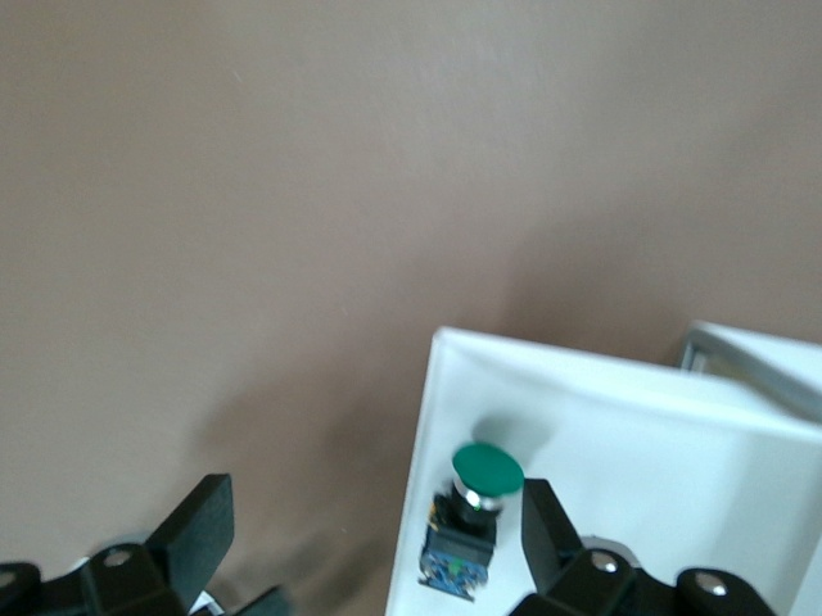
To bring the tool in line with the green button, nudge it right.
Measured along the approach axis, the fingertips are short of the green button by 0.056 m.
